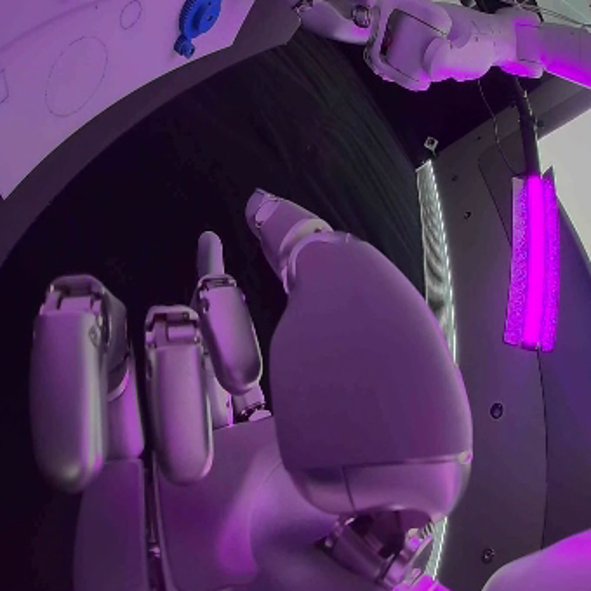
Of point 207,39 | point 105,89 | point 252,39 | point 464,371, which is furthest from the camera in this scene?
point 464,371

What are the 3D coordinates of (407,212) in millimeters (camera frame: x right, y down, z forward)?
(1079, -617, 2068)

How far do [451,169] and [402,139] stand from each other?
75.3 cm

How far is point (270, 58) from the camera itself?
43.35 inches

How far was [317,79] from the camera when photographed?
1.47m

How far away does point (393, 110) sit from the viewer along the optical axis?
2430mm

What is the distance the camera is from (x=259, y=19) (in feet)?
1.09

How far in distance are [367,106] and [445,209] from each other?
1159 millimetres

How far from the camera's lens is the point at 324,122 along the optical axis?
1.35m

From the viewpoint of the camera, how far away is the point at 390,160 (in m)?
2.10

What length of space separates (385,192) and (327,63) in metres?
1.09

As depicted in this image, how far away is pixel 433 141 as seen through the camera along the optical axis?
2.45 m

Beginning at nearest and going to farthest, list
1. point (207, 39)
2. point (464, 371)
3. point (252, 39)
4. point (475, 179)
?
point (207, 39), point (252, 39), point (464, 371), point (475, 179)

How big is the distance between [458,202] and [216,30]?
2397mm

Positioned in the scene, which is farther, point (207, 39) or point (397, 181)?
point (397, 181)

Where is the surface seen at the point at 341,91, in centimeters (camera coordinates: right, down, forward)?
(43.4, -141.5, 174.1)

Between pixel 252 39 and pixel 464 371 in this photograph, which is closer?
pixel 252 39

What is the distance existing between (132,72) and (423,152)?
10.950 feet

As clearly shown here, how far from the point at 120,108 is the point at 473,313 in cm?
187.8

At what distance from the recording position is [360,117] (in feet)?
6.11

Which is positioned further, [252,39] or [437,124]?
[437,124]

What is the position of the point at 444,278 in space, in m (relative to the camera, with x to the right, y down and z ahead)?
(1.207, -0.096, 1.711)

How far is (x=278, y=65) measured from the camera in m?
1.14
